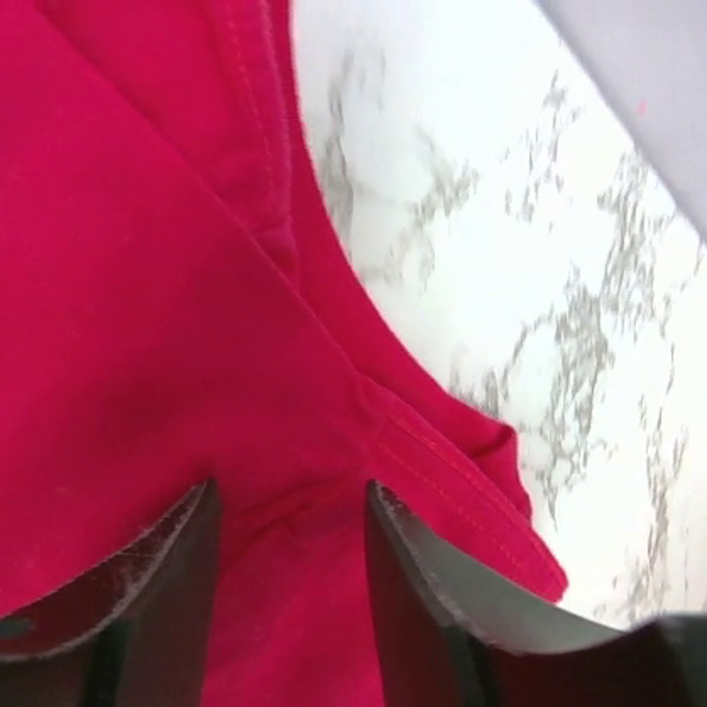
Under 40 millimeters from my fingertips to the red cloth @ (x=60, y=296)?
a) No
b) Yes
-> a
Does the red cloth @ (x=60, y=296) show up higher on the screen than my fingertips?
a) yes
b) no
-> a
